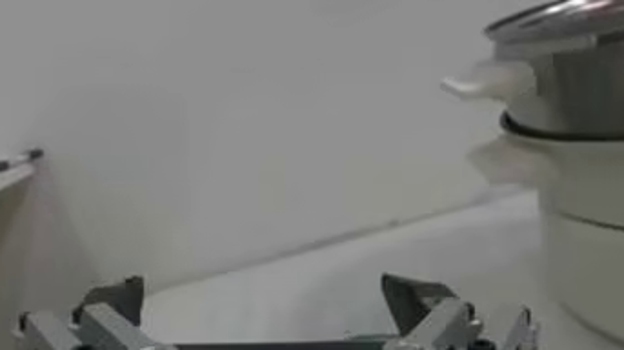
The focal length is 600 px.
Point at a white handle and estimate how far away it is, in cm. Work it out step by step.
Location: (495, 81)
Edges: (442, 82), (533, 82)
Span in the image = 533 - 442 = 91 px
True span: about 6.4 cm
Depth = focal length * true span / span in the image = 600 * 6.4 / 91 = 42.2 cm
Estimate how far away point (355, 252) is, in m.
0.694
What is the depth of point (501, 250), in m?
0.583
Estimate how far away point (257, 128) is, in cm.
74.3
